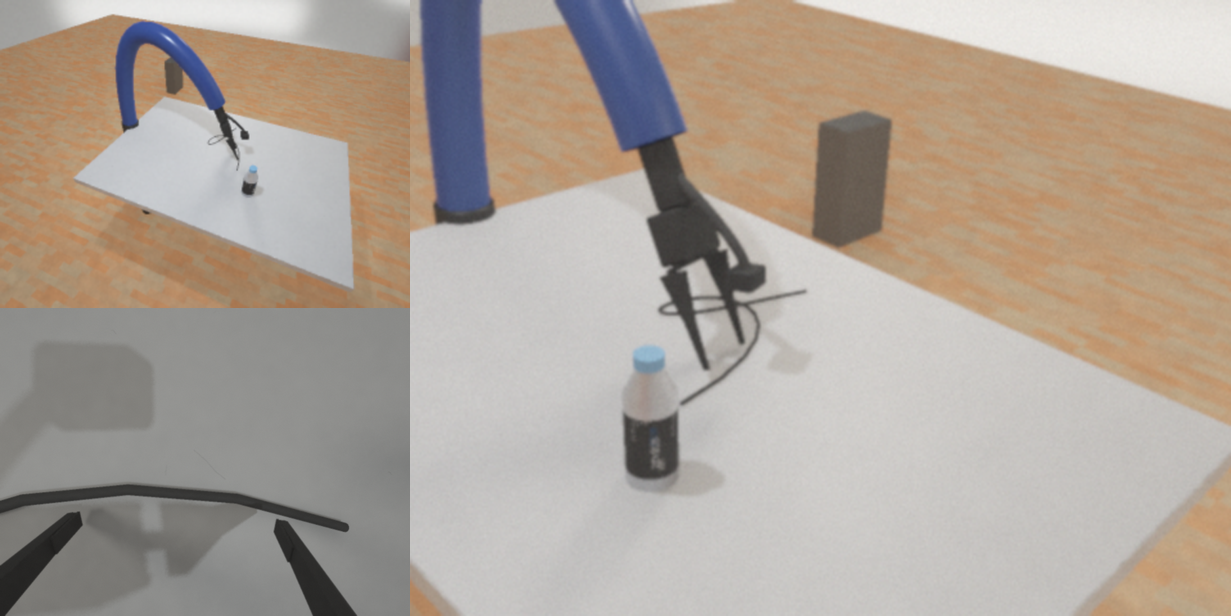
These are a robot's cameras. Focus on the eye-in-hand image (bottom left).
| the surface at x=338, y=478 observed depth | 12 cm |
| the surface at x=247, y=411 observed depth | 11 cm |
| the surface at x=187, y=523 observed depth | 10 cm |
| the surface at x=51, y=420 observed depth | 10 cm |
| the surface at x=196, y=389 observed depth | 11 cm |
